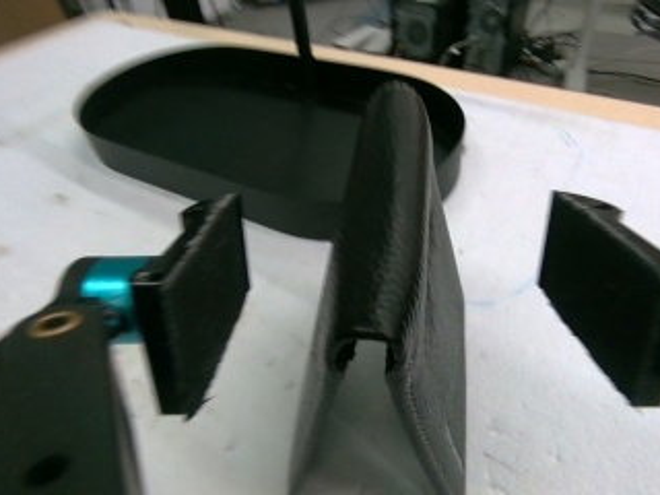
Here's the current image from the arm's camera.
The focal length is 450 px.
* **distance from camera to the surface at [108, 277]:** 9 cm
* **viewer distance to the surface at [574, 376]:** 18 cm
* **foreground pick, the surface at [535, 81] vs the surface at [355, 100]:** the surface at [355, 100]
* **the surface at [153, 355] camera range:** 8 cm
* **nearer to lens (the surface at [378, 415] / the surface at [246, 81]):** the surface at [378, 415]
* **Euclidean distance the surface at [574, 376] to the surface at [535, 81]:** 172 cm
